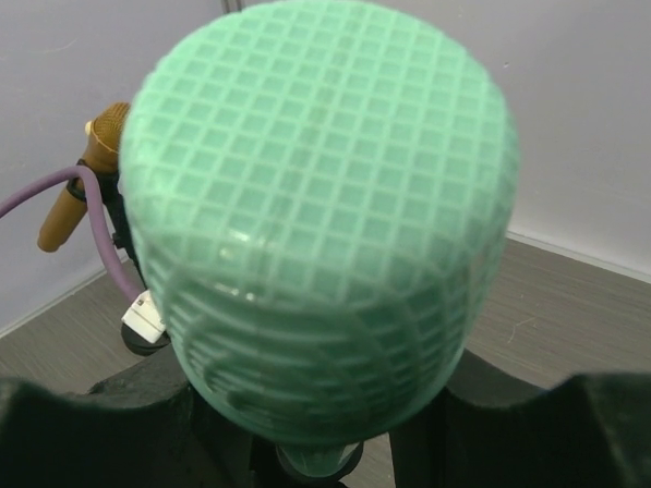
Q: Where along the depth axis is the surface at (x=576, y=38), counting from the camera (cm)? Answer in JSON.
A: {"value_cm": 52.7}
Q: For the log: distance between the surface at (x=15, y=37) and the surface at (x=63, y=276) (cm)? Answer in JSON.
A: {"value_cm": 33.5}
Q: Check which of the surface at (x=15, y=37) and the surface at (x=63, y=276) is farther from the camera. Answer in JSON.
A: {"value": "surface at (x=63, y=276)"}
